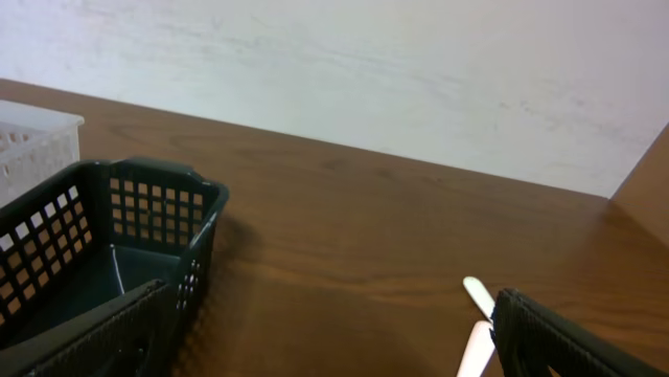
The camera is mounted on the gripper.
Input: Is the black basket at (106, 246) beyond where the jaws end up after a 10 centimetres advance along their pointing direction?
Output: Yes.
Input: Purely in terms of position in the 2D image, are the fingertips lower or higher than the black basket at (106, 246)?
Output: In the 2D image, the fingertips appear lower than the black basket at (106, 246).
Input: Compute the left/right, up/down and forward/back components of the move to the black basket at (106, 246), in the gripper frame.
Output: In the gripper's own frame, the offset from the fingertips to the black basket at (106, 246) is 20.7 centimetres to the left, 10.6 centimetres down and 18.4 centimetres forward.
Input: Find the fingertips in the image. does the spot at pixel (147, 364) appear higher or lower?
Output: In the image, the spot at pixel (147, 364) appears lower than the fingertips.
